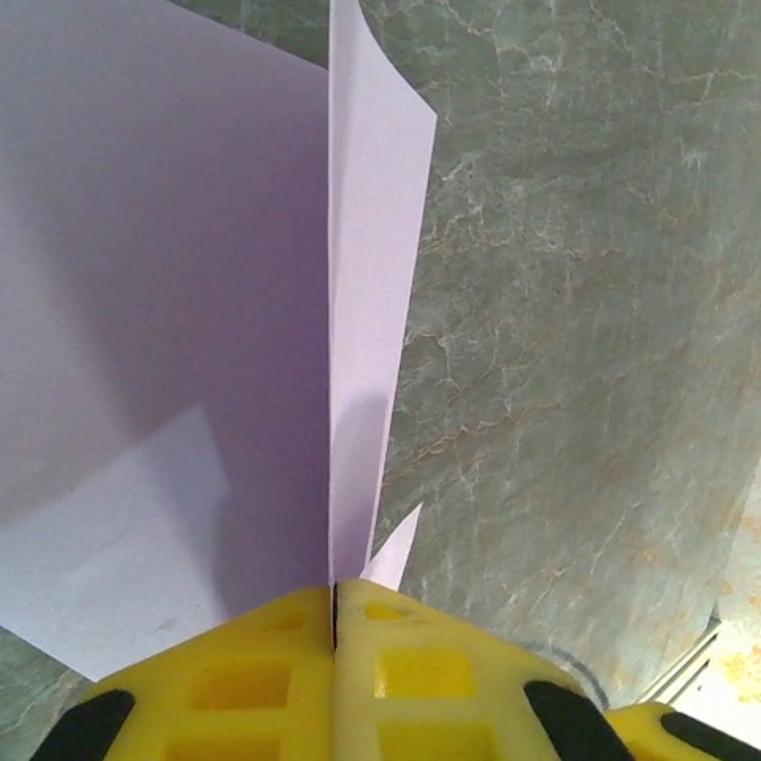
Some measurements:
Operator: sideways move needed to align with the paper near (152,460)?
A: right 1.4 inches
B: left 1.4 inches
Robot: B
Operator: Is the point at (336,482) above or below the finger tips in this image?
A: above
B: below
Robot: A
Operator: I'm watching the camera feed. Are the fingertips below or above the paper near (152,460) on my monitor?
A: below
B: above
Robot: A
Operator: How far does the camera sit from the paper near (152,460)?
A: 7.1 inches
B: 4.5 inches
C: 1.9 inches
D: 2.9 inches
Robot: B
